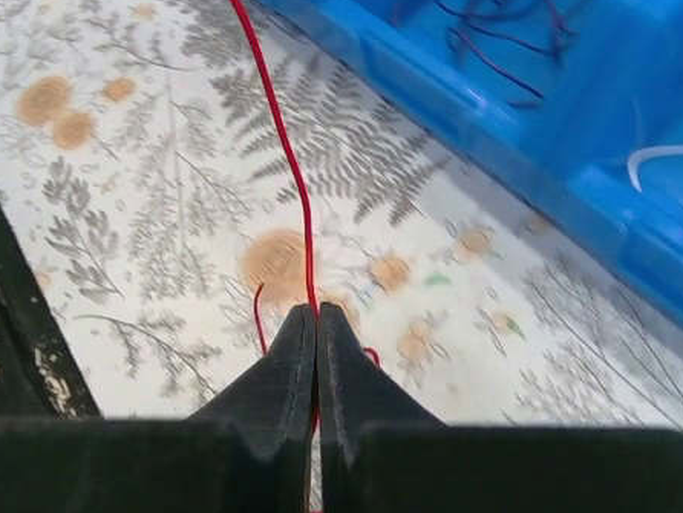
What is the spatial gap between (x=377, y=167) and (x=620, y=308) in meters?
0.136

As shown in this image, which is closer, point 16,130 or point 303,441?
point 303,441

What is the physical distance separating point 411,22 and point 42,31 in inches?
10.51

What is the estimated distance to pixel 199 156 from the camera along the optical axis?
0.346m

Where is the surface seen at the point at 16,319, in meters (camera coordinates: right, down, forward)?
(-0.183, 0.035, 0.331)

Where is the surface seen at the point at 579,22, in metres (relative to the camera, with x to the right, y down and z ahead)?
(0.130, -0.128, 0.328)

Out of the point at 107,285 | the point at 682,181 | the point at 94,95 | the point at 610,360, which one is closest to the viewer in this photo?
the point at 610,360

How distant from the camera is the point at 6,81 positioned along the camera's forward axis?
1.329 feet

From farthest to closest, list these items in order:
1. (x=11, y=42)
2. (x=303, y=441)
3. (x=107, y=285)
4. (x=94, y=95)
(x=11, y=42) > (x=94, y=95) > (x=107, y=285) > (x=303, y=441)

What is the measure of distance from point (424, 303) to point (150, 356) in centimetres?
13.8

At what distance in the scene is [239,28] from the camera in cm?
38.2

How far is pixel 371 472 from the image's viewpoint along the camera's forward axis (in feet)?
0.112

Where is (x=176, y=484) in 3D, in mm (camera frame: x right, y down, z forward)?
(-9, 12, 32)

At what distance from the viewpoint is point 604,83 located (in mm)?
211

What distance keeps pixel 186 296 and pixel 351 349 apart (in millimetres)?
214

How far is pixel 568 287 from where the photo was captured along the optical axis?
275 mm

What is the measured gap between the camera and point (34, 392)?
312mm

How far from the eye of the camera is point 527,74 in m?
0.321

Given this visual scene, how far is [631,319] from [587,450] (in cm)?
25.7

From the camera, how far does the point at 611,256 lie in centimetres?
24.6

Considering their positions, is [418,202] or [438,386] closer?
[438,386]

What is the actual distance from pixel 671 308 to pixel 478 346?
0.258ft
